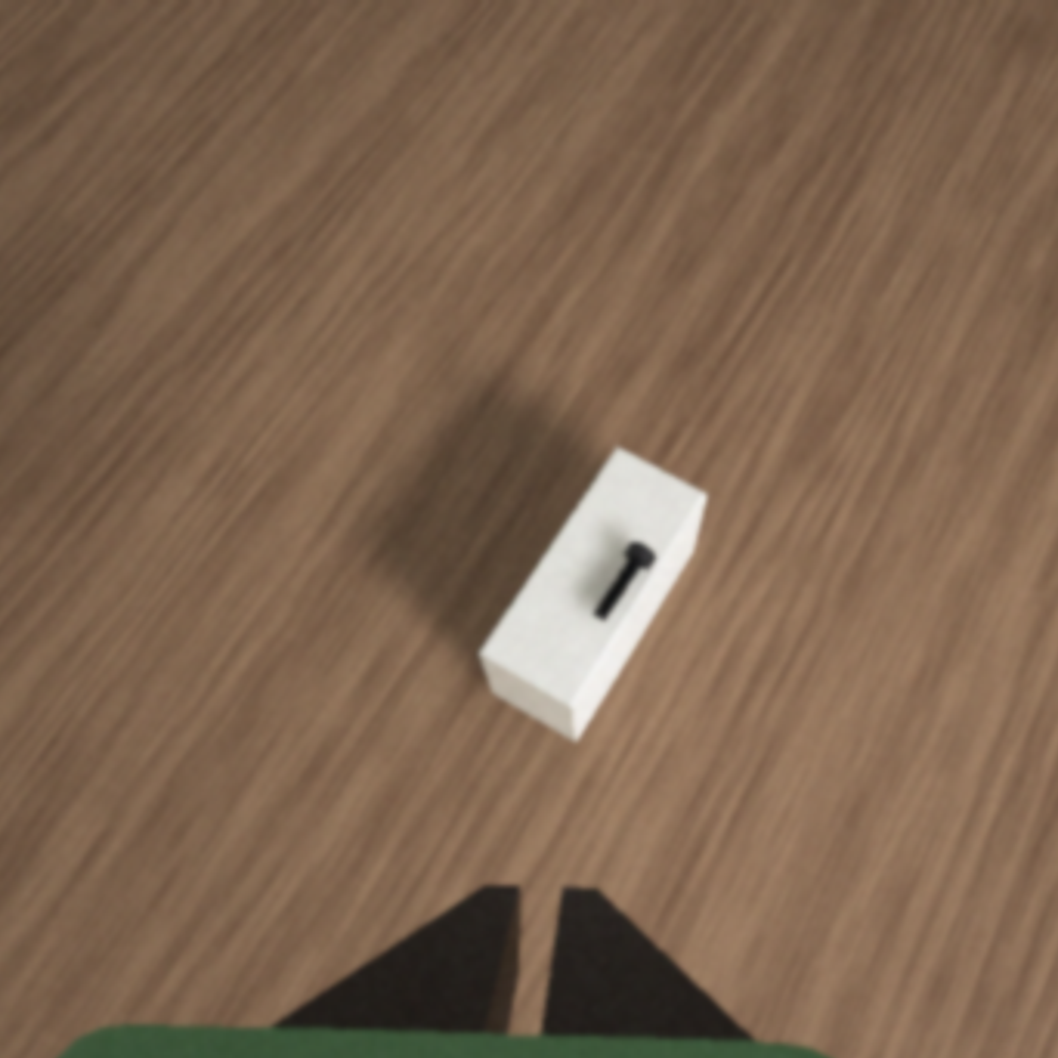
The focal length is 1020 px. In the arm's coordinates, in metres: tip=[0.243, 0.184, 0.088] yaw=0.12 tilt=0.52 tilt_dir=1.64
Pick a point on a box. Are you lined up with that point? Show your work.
Box: at (576, 580)
Where the gripper would land: (564, 945)
Gap right in the picture ≈ 0.001 m
Gap up in the picture ≈ 0.081 m
Picture right, in the arm's axes = (cos(yaw), sin(yaw)) = (cos(0.12), sin(0.12)) = (0.993, 0.120)
Picture up, in the arm's axes = (-sin(yaw), cos(yaw)) = (-0.120, 0.993)
Move = gap right × picture right + gap up × picture up = 0.001 × (0.993, 0.120) + 0.081 × (-0.120, 0.993) = (-0.009, 0.081) m
Target = tip + move = (0.243, 0.184) + (-0.009, 0.081) = (0.234, 0.265) m
Length of the move = √((-0.009)² + 0.081²) = 0.081 m
Lined up (within 0.02 m)? 0.081 ≥ 0.02, so no
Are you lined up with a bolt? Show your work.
Bolt: at (635, 561)
Where the gripper would land: (564, 945)
Gap right in the picture ≈ 0.014 m
Gap up in the picture ≈ 0.085 m
Picture right, in the arm's axes = (cos(yaw), sin(yaw)) = (cos(0.12), sin(0.12)) = (0.993, 0.120)
Picture up, in the arm's axes = (-sin(yaw), cos(yaw)) = (-0.120, 0.993)
Move = gap right × picture right + gap up × picture up = 0.014 × (0.993, 0.120) + 0.085 × (-0.120, 0.993) = (0.004, 0.086) m
Target = tip + move = (0.243, 0.184) + (0.004, 0.086) = (0.247, 0.270) m
Length of the move = √(0.004² + 0.086²) = 0.086 m
Lined up (within 0.02 m)? 0.086 ≥ 0.02, so no
